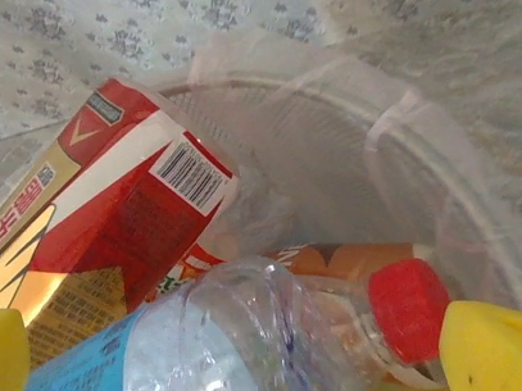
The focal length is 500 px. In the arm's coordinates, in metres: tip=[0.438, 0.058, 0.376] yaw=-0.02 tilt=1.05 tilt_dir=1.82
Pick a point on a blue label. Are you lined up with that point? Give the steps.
Blue label: at (89, 376)
Going straight down, the gripper lands at: (303, 358)
Gap right in the picture ≈ -0.048 m
Gap up in the picture ≈ -0.004 m
Picture right, in the arm's axes = (cos(yaw), sin(yaw)) = (cos(-0.02), sin(-0.02)) = (1.000, -0.020)
Picture up, in the arm's axes = (-sin(yaw), cos(yaw)) = (0.020, 1.000)
Move = gap right * picture right + gap up * picture up = -0.048 * (1.000, -0.020) + (-0.004) * (0.020, 1.000) = (-0.048, -0.003) m
Goal = tip + move = (0.438, 0.058) + (-0.048, -0.003) = (0.390, 0.055) m
Distance to move = sqrt((-0.048)^2 + (-0.003)^2) = 0.048 m
Lined up (within 0.02 m)? 0.048 >= 0.02, so no
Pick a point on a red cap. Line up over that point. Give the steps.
Red cap: at (409, 310)
Going straight down, the gripper lands at: (303, 358)
Gap right in the picture ≈ 0.023 m
Gap up in the picture ≈ 0.018 m
Picture right, in the arm's axes = (cos(yaw), sin(yaw)) = (cos(-0.02), sin(-0.02)) = (1.000, -0.020)
Picture up, in the arm's axes = (-sin(yaw), cos(yaw)) = (0.020, 1.000)
Move = gap right * picture right + gap up * picture up = 0.023 * (1.000, -0.020) + 0.018 * (0.020, 1.000) = (0.023, 0.018) m
Goal = tip + move = (0.438, 0.058) + (0.023, 0.018) = (0.461, 0.076) m
Distance to move = sqrt(0.023^2 + 0.018^2) = 0.029 m
Lined up before moving (within 0.02 m)? 0.029 >= 0.02, so no
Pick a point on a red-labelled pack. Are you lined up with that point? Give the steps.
Red-labelled pack: at (118, 198)
Going straight down, the gripper lands at: (303, 358)
Gap right in the picture ≈ -0.066 m
Gap up in the picture ≈ 0.061 m
Picture right, in the arm's axes = (cos(yaw), sin(yaw)) = (cos(-0.02), sin(-0.02)) = (1.000, -0.020)
Picture up, in the arm's axes = (-sin(yaw), cos(yaw)) = (0.020, 1.000)
Move = gap right * picture right + gap up * picture up = -0.066 * (1.000, -0.020) + 0.061 * (0.020, 1.000) = (-0.065, 0.062) m
Goal = tip + move = (0.438, 0.058) + (-0.065, 0.062) = (0.373, 0.120) m
Distance to move = sqrt((-0.065)^2 + 0.062^2) = 0.090 m
Lined up (within 0.02 m)? 0.090 >= 0.02, so no
